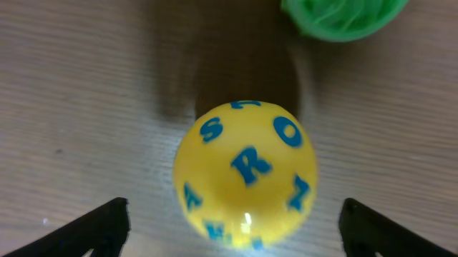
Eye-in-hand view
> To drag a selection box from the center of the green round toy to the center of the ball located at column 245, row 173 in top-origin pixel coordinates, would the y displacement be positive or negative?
Positive
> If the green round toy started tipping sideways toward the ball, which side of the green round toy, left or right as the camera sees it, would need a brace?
Left
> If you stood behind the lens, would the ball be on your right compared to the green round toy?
No
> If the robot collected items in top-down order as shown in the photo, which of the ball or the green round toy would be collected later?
The ball
